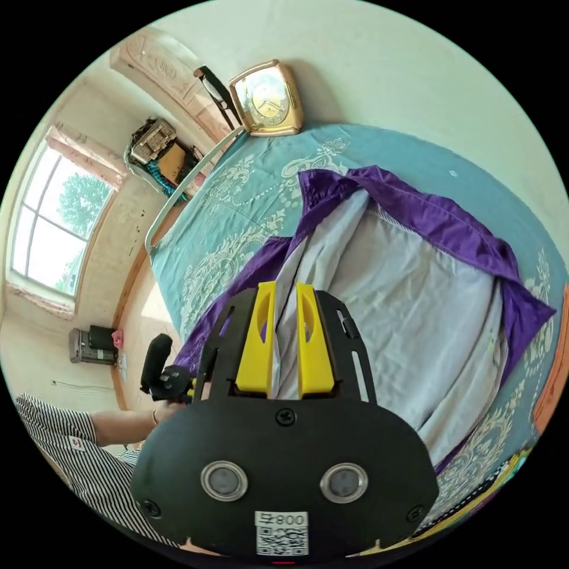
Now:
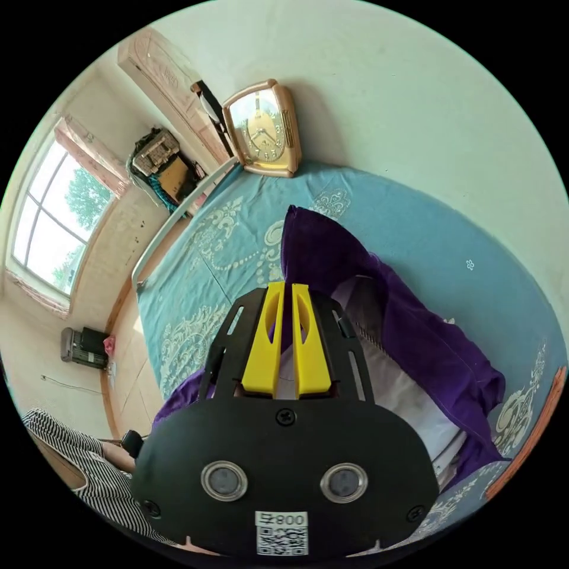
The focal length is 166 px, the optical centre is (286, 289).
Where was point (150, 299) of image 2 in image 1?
[167, 254]
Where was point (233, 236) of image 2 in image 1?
[251, 179]
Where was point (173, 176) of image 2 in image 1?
[171, 161]
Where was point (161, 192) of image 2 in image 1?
[161, 178]
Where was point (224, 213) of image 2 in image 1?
[238, 168]
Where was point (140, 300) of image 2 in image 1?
[154, 261]
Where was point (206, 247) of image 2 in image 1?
[224, 195]
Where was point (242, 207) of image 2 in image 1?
[255, 160]
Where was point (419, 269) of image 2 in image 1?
[412, 175]
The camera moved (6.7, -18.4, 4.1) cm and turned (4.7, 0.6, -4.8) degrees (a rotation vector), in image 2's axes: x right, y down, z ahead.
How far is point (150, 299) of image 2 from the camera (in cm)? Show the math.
Same point in image 1: (167, 254)
Lens distortion: too large to triangulate
Estimated depth ≈ 56.8 cm
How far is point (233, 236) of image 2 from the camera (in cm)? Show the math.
Same point in image 1: (251, 179)
Lens distortion: too large to triangulate
Estimated depth ≈ 49.3 cm
